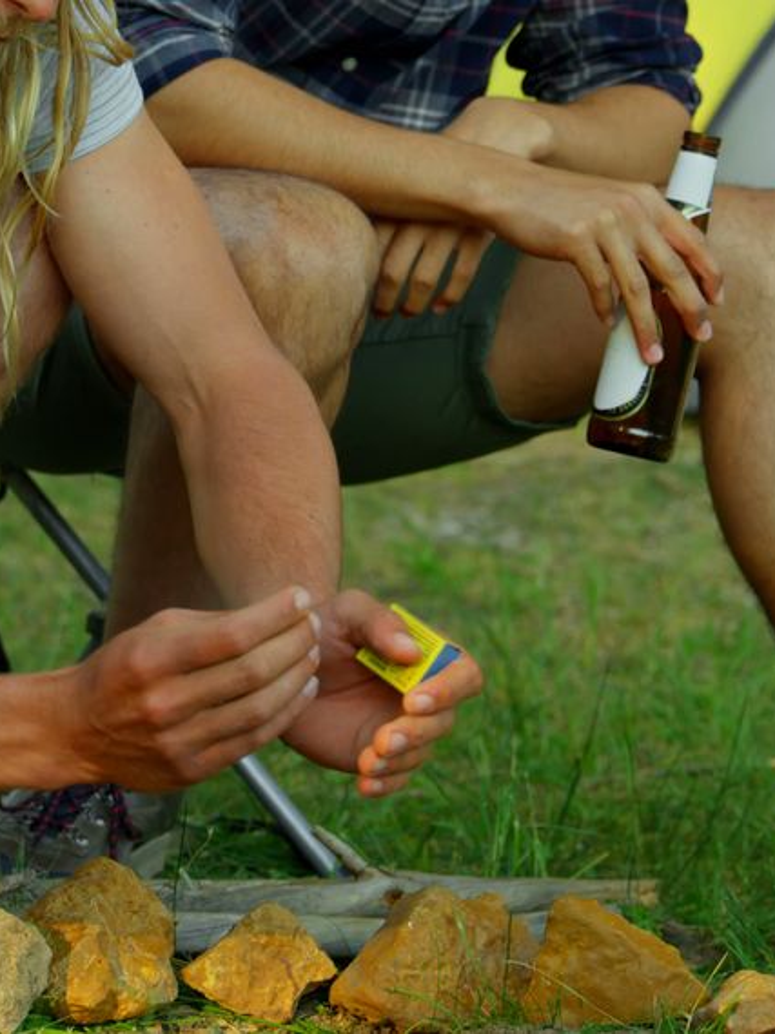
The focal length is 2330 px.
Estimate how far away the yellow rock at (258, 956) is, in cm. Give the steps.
Edge pixels: (206, 1000), (298, 919)
True size ≈ 11.7 cm
Apparent size = √((298 − 206)² + (1000 − 919)²) = 123 px
Distance from the camera = focal length × true size / apparent size = 2330 × 11.7 / 123 = 221.6 cm
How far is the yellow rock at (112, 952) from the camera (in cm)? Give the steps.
Edge pixels: (103, 858), (103, 1023)
True size ≈ 15.4 cm
Apparent size = 1023 − 858 = 165 px
Distance from the camera = focal length × true size / apparent size = 2330 × 15.4 / 165 = 217.5 cm
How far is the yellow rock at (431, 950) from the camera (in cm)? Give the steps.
Edge pixels: (335, 980), (508, 979)
True size ≈ 16.5 cm
Apparent size = √((508 − 335)² + (980 − 979)²) = 173 px
Distance from the camera = focal length × true size / apparent size = 2330 × 16.5 / 173 = 222.2 cm
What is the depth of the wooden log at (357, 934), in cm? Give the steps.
Edge pixels: (176, 936), (543, 934)
True size ≈ 38.1 cm
Apparent size = √((543 − 176)² + (936 − 934)²) = 367 px
Distance from the camera = focal length × true size / apparent size = 2330 × 38.1 / 367 = 241.9 cm
